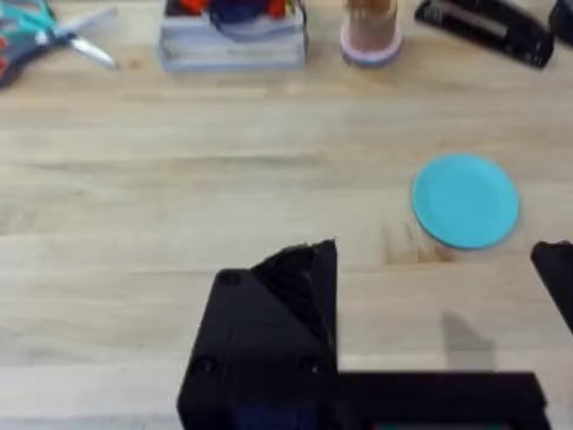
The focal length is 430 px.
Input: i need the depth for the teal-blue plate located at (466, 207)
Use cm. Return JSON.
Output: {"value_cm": 47.6}
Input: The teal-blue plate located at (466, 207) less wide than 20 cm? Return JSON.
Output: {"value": true}
